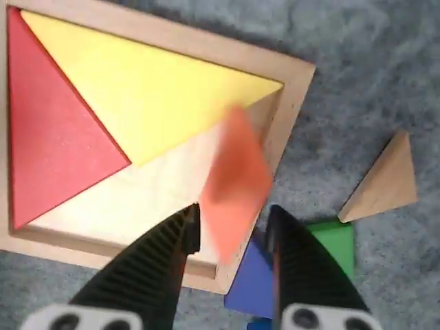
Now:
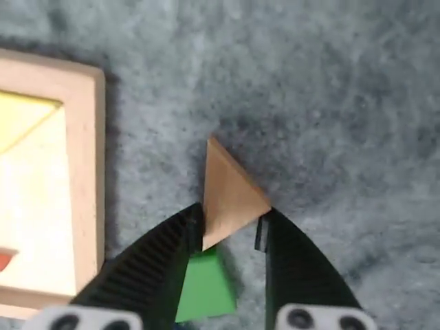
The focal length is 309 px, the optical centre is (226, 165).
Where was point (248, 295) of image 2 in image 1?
[359, 270]
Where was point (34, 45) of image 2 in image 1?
[264, 39]
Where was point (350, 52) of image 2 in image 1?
out of view
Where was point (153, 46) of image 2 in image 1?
[355, 50]
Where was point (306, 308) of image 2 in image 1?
on the gripper
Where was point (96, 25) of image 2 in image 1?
[318, 29]
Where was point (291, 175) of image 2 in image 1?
[427, 163]
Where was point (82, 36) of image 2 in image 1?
[303, 37]
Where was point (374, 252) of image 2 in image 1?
out of view
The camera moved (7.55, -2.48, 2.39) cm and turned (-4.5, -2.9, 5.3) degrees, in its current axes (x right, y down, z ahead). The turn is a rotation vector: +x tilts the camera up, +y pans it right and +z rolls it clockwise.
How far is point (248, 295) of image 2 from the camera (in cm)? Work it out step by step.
In image 1: (359, 270)
Lens distortion: small
With the camera's turn undone = (359, 270) rotated by (4.5, 2.9, -5.3) degrees = (383, 232)
Shift in x = 383 − 248 = 135 px
Pixels from centre = 383 − 226 = 157 px
Depth = (focal length × move right − pixels from centre × move ahead) / shift = (309 × 7.55 − 157 × 2.39) / 135 = (2332.95 − 375.23) / 135 = 1957.72 / 135 = 14.5 cm
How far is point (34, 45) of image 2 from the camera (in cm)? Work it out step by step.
In image 1: (264, 39)
Lens distortion: small
With the camera's turn undone = (264, 39) rotated by (4.5, 2.9, -5.3) degrees = (268, 5)
Shift in x = 268 − 34 = 234 px
Pixels from centre = 268 − 226 = 42 px
Depth = (focal length × move right − pixels from centre × move ahead) / shift = (309 × 7.55 − 42 × 2.39) / 234 = (2332.95 − 100.38) / 234 = 2232.57 / 234 = 9.5 cm
